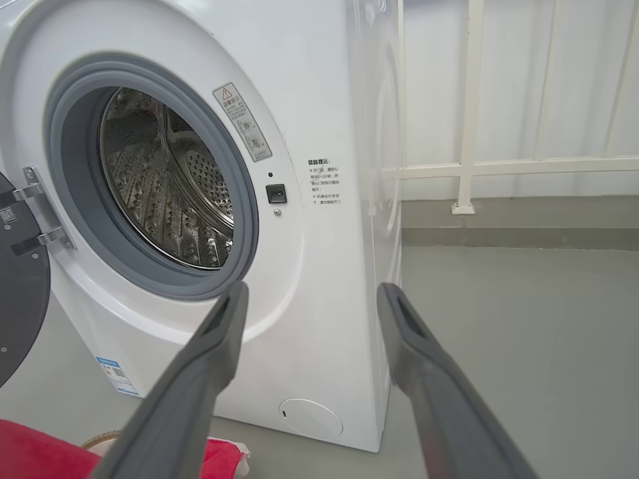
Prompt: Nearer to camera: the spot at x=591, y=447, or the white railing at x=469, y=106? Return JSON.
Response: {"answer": "spot at x=591, y=447"}

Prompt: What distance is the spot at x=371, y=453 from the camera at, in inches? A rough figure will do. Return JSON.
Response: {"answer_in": 20}

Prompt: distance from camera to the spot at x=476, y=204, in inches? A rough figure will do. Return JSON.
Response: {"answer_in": 43}

